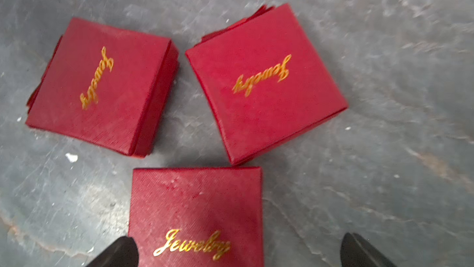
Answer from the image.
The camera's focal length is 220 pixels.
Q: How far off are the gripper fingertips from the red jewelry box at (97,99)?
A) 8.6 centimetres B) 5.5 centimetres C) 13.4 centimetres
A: C) 13.4 centimetres
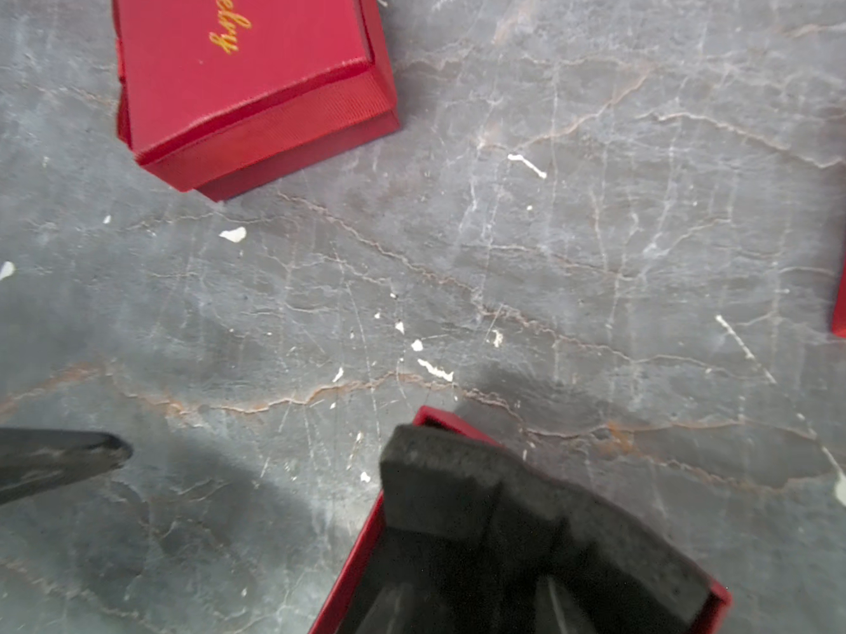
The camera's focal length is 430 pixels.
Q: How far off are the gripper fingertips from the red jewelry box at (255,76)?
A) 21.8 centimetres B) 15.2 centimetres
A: B) 15.2 centimetres
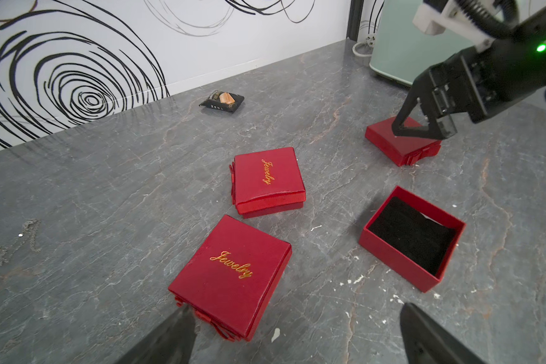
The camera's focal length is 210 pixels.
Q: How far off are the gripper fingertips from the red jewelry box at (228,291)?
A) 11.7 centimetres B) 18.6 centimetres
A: A) 11.7 centimetres
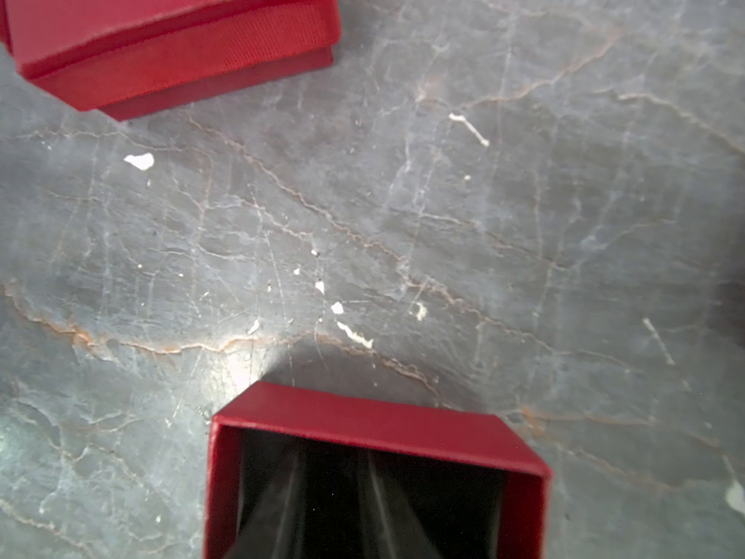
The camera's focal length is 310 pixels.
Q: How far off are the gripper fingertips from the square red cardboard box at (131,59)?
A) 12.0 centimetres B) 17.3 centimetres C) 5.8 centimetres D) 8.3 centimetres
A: A) 12.0 centimetres
